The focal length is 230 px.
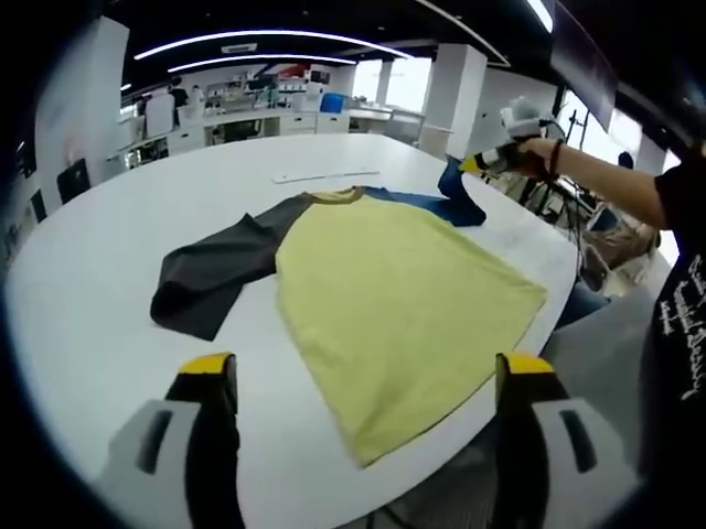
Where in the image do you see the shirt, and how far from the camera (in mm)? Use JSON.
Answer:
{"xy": [386, 291], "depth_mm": 284}

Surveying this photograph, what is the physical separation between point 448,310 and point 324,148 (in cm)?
75.8

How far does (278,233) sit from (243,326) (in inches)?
6.67

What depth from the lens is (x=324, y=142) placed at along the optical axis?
879 mm

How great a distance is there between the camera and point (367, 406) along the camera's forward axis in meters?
0.17

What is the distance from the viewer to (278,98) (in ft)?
14.37

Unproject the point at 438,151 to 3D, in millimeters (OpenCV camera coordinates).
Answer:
(1369, -1950, 3764)

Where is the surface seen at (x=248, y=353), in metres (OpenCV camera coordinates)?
(-0.112, 0.093, 0.195)

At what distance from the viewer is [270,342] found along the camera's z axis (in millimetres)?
210

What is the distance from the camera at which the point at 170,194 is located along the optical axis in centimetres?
41.9

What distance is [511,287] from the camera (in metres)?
0.33

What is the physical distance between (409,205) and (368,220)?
0.396 feet

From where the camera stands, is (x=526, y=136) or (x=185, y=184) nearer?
(x=526, y=136)

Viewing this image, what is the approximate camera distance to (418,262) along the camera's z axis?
33.6cm

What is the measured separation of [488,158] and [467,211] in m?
0.17

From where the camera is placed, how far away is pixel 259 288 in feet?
0.86

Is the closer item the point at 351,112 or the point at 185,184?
the point at 185,184

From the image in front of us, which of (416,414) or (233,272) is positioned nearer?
(416,414)
